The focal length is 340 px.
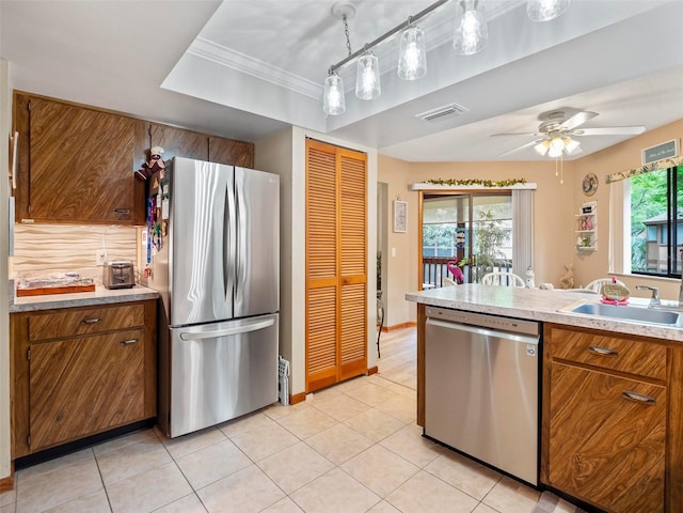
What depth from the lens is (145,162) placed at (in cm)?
259

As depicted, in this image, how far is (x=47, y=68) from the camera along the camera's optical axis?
6.22 feet

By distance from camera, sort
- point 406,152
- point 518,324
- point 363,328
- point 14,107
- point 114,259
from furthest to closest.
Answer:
point 406,152 → point 363,328 → point 114,259 → point 14,107 → point 518,324

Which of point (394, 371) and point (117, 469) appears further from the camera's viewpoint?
point (394, 371)

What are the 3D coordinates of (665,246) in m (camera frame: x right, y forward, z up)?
(3.94, 4.12, 0.12)

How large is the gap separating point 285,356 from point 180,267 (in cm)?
115

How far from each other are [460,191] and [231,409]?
15.2ft

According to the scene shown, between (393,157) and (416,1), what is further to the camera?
(393,157)

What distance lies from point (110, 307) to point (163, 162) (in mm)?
1067

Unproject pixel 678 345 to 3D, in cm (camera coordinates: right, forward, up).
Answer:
(136, 137, -36)

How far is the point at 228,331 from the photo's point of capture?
242 centimetres

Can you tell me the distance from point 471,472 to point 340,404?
1.14 metres

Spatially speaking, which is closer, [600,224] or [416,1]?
[416,1]

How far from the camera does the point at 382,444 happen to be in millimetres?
2234

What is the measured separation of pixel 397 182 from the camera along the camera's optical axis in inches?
206

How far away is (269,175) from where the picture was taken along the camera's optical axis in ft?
8.70

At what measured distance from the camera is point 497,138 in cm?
424

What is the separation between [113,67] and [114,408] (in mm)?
2076

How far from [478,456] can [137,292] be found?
2.41 m

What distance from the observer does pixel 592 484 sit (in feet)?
5.18

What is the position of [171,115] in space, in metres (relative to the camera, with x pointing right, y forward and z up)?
(-1.29, 2.56, 1.06)

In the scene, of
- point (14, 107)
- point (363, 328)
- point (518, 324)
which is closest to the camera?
point (518, 324)

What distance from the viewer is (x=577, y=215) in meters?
5.27
